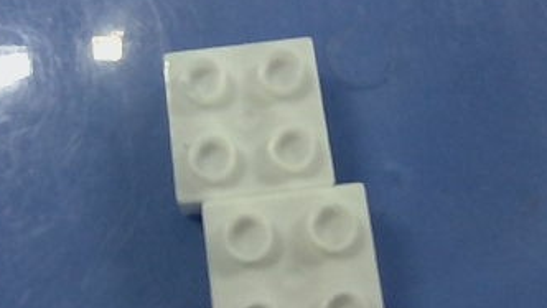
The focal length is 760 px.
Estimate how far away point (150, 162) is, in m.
0.171
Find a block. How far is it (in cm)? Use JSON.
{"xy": [295, 289], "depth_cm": 14.2}
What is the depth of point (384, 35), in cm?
18.1
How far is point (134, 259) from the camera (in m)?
0.165
